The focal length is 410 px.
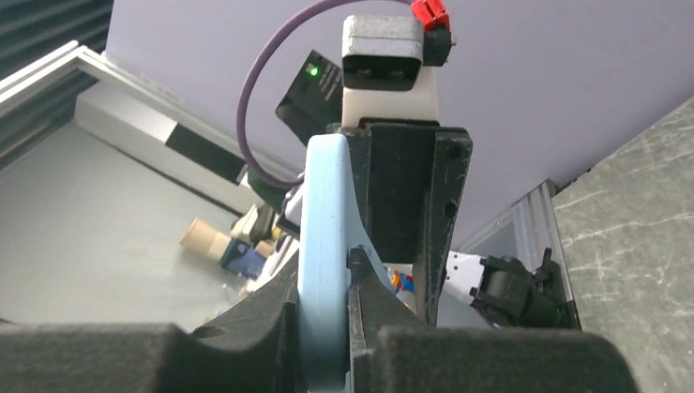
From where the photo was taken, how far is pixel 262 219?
3352 millimetres

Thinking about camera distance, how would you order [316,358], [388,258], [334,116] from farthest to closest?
1. [334,116]
2. [388,258]
3. [316,358]

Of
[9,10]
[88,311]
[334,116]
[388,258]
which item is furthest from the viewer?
[88,311]

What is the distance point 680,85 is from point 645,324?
15.28 inches

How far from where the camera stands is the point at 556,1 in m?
0.59

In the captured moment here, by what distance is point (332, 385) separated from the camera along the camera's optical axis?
0.301 ft

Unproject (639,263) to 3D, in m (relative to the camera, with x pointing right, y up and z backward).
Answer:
(0.395, -0.090, -0.543)

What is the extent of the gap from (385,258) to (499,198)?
2.160 feet

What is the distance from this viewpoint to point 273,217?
3.39 metres

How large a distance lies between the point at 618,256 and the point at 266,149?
66.5 cm

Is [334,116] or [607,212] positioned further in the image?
[607,212]

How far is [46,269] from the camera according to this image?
2.58 metres

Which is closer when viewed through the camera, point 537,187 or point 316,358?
point 316,358

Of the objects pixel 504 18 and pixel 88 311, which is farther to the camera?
pixel 88 311

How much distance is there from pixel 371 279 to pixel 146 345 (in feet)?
0.26

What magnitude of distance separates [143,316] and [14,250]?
0.89 metres

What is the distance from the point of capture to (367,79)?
0.768ft

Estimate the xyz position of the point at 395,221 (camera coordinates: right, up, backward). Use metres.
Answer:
(0.031, -0.016, -0.260)

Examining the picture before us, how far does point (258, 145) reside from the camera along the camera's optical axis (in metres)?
0.88

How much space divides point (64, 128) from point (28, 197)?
0.72 m

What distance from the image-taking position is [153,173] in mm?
3393

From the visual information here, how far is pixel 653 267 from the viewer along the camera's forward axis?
52.1 cm

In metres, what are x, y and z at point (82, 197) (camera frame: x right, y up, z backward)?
(-1.949, -0.007, -2.972)
